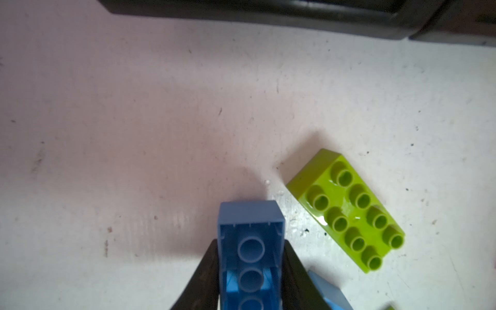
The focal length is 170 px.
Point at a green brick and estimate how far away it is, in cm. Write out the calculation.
Pixel: (346, 209)
Opposite edges: (306, 163), (388, 252)
Span in pixels = √((388 - 306)² + (252 - 163)²) = 121 px
Physical span ≈ 6.6 cm
Depth = focal length · physical span / span in pixels = 170 · 6.6 / 121 = 9.3 cm
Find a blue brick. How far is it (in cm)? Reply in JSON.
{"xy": [250, 214], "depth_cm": 8.5}
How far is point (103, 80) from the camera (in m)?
0.087
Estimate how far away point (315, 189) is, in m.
0.089
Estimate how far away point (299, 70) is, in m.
0.096
